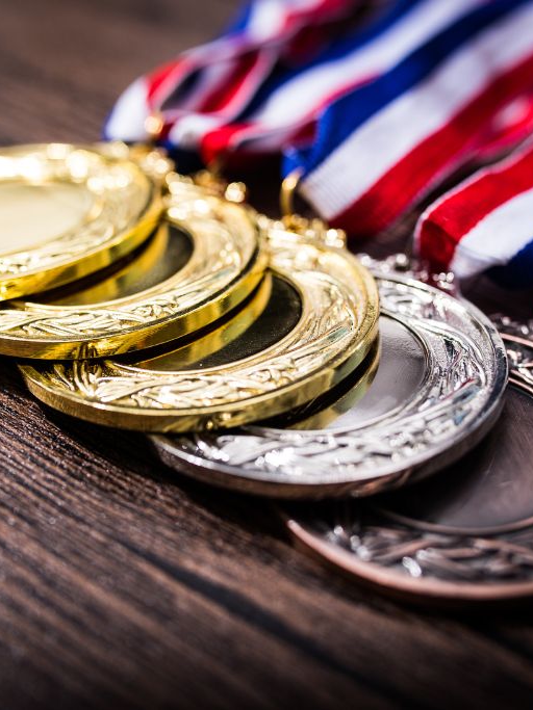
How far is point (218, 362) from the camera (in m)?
0.213
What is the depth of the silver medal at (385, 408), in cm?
20.4
